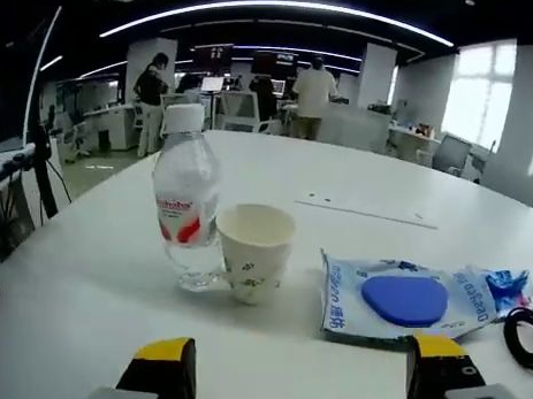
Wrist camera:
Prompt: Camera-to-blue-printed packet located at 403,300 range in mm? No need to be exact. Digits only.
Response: 241

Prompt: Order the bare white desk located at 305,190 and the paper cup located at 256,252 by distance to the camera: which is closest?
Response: paper cup

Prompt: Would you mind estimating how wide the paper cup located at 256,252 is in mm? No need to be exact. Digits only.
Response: 59

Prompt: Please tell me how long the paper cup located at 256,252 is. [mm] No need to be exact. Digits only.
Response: 89

